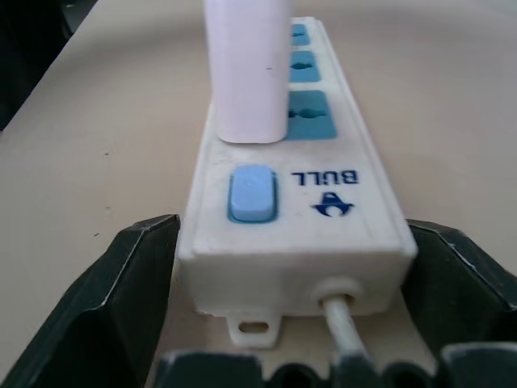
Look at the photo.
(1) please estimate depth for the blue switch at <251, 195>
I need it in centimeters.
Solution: 8.3 centimeters from the camera.
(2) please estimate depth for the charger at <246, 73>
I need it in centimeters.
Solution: 8.9 centimeters from the camera.
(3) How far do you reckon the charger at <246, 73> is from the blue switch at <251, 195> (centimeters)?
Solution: Around 3.5 centimeters.
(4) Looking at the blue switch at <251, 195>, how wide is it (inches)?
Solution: About 0.5 inches across.
